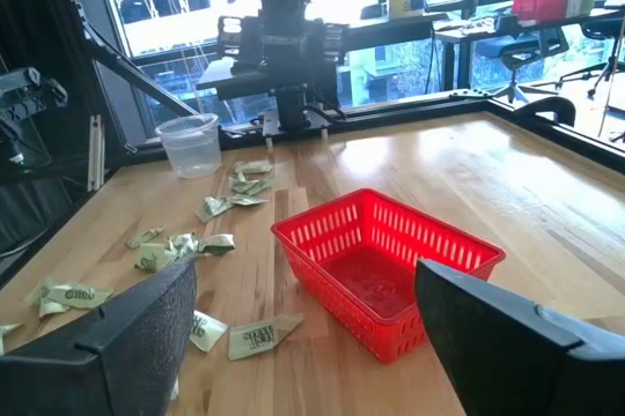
How far across, left or right, is the red basket at pixel (357, 242) from the jaws, in centimetres? -> right: 7.4 centimeters
Would moving the gripper 50 centimeters in its pointing direction leave it still before the red basket at pixel (357, 242)? Reply YES or NO. -> NO
